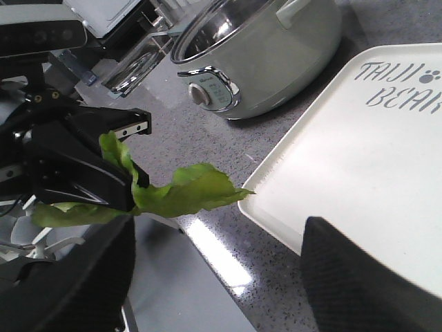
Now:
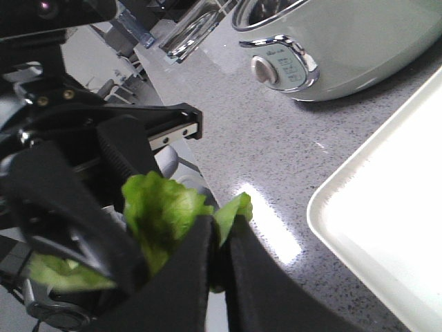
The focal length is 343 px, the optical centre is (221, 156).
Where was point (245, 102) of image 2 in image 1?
[186, 126]
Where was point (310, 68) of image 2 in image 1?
[234, 92]
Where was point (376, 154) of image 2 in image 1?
[286, 153]
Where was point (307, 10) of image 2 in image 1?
[228, 48]
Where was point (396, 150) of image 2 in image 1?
[299, 148]
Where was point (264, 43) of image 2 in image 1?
[197, 72]
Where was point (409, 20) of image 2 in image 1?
[301, 54]
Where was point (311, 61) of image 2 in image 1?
[235, 87]
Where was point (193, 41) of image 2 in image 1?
[135, 78]
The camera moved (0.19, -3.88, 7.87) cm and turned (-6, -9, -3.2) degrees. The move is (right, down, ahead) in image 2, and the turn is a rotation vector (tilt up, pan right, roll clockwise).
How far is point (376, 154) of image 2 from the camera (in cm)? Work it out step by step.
Match in image 1: (286, 153)
Lens distortion: small
Without the rotation = (286, 153) rotated by (6, 9, 3.2) degrees = (346, 121)
Parallax in y = 121 - 154 = -33 px
Pixels from centre = 121 - 156 = -35 px
Depth = (focal length × move down - pixels from centre × move ahead) / parallax = (343 × (-3.88) - (-35) × 7.87) / (-33) = (-1330.84 - (-275.45)) / (-33) = -1055.39 / (-33) = 32.0 cm
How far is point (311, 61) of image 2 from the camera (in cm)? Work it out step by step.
Match in image 1: (235, 87)
Lens distortion: small
Without the rotation = (235, 87) rotated by (6, 9, 3.2) degrees = (296, 49)
Parallax in x = 296 - 311 = -15 px
Pixels from centre = 296 - 221 = 75 px
Depth = (focal length × move right - pixels from centre × move ahead) / parallax = (343 × 0.19 - 75 × 7.87) / (-15) = (65.17 - 590.25) / (-15) = -525.08 / (-15) = 35.0 cm
